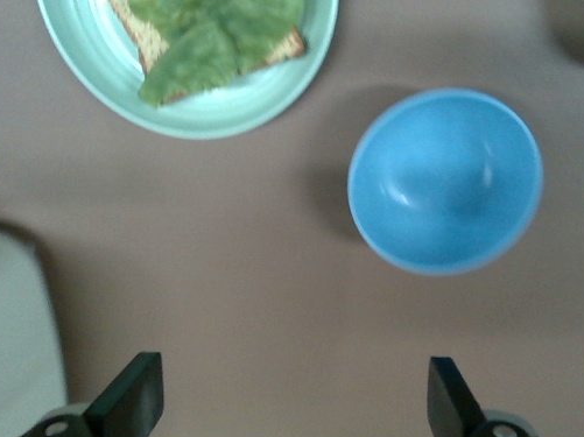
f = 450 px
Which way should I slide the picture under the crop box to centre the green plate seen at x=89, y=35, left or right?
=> right
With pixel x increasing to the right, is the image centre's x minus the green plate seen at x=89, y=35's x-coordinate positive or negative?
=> positive
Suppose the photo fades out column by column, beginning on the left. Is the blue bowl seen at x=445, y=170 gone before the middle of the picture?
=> no
